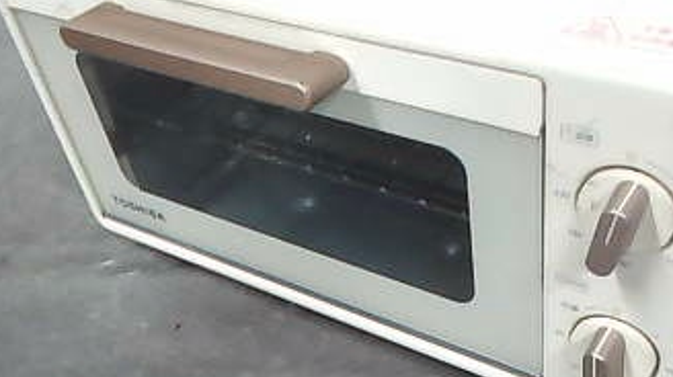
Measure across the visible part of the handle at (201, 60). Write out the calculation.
Physical size ≈ 2.3 cm
Opposite edges: (197, 82), (209, 30)
Apparent size = √((209 − 197)² + (82 − 30)²) = 53 px
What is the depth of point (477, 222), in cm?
37.7
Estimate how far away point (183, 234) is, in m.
0.540
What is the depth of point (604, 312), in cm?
36.4
